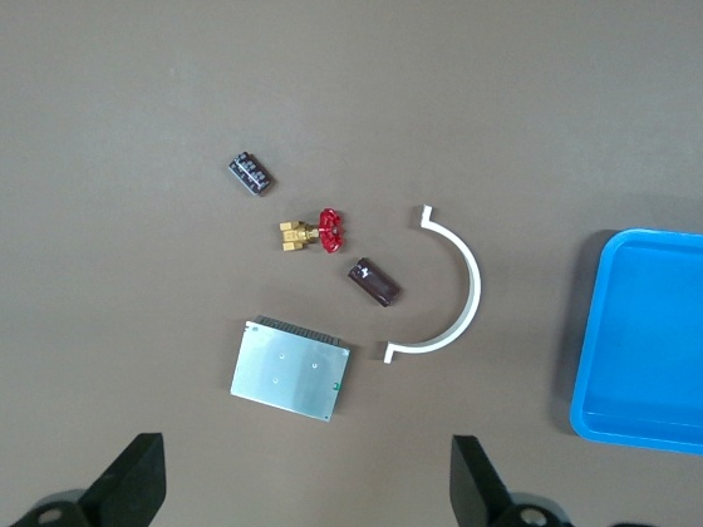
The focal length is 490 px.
The spot at pixel (653, 95) is how far from the camera?

57 centimeters

How far are the spot at pixel (527, 11) and the spot at pixel (260, 43) from each other?

31 centimeters

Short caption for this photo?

Assorted hardware parts beside a blue tray

Find the distance between the spot at pixel (499, 74) and the blue tray at (637, 349).

37 centimeters

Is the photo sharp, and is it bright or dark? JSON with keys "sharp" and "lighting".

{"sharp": true, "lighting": "bright"}

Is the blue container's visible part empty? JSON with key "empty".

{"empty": true}

Estimate the camera's range to the blue tray at (637, 349).

61 centimeters

